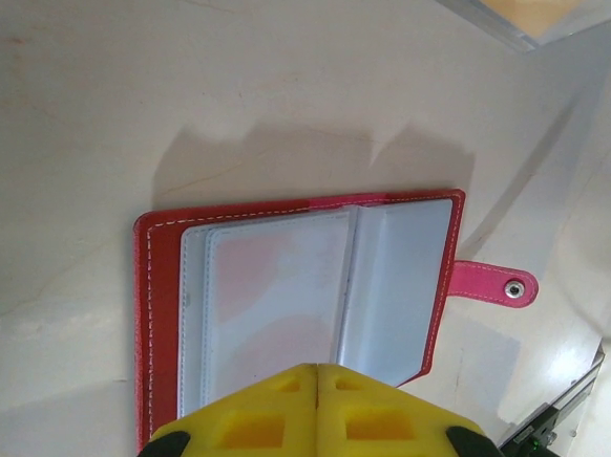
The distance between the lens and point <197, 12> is 0.104 m.
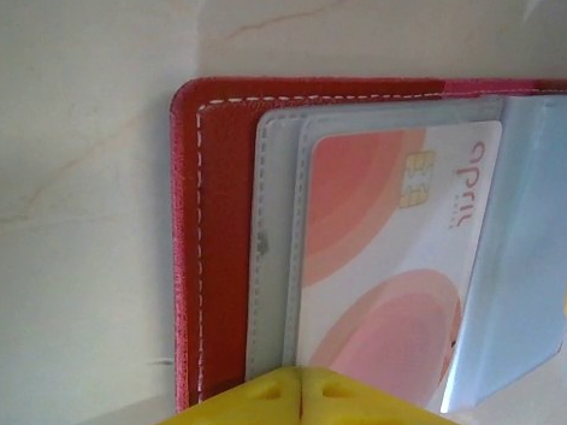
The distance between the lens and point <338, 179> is 0.083 m.
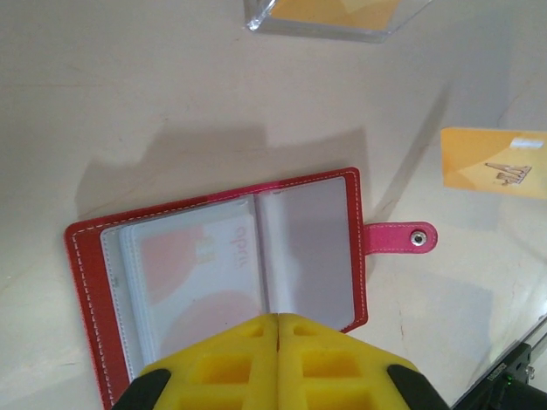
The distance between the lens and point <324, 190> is 0.193 m.
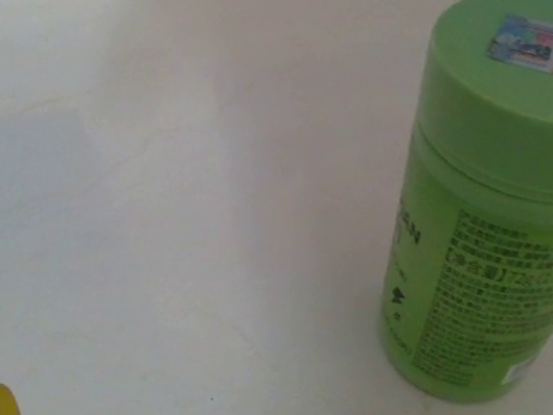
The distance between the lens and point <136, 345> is 0.182 m.
